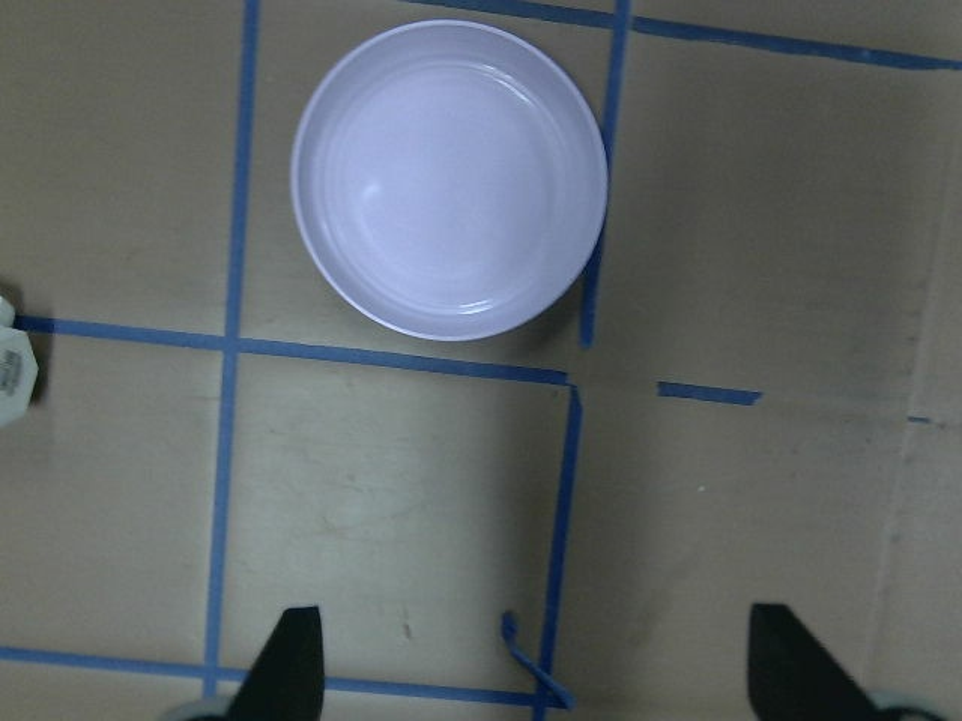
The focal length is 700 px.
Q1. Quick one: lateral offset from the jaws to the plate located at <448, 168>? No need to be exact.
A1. 0.04 m to the left

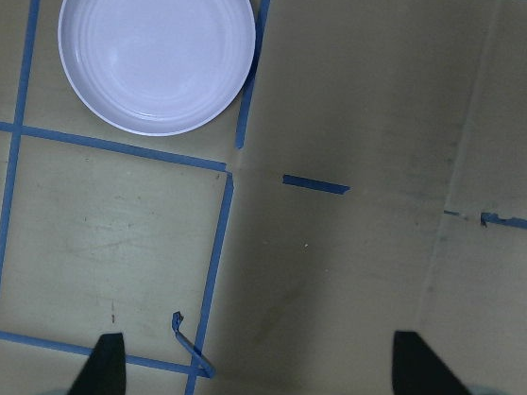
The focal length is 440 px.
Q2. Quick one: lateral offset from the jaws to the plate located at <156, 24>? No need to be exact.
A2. 0.09 m to the left

